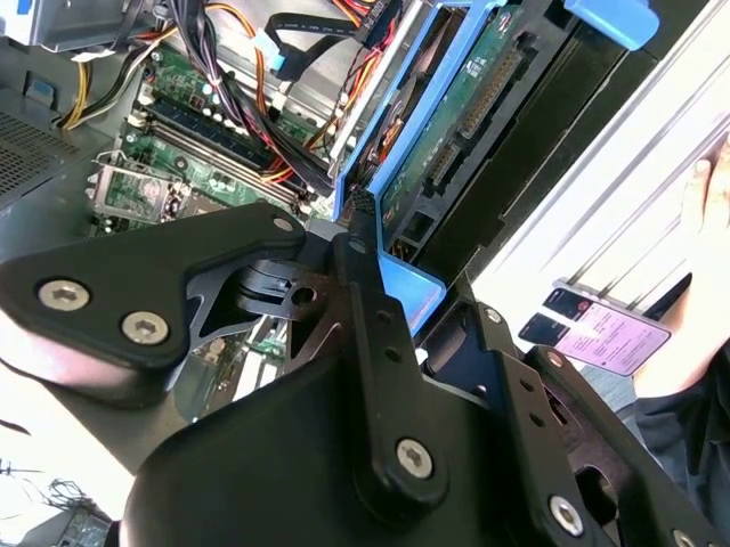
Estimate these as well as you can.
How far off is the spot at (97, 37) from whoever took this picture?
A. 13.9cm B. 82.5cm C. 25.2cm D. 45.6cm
C
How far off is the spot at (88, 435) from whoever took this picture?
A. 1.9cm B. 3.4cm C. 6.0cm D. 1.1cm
C
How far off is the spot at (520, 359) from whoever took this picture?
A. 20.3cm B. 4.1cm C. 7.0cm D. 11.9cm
D
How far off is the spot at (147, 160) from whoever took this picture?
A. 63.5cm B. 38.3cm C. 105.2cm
B
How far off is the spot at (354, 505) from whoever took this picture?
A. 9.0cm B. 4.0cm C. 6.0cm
C
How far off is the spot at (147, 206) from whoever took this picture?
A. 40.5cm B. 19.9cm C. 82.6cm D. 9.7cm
A
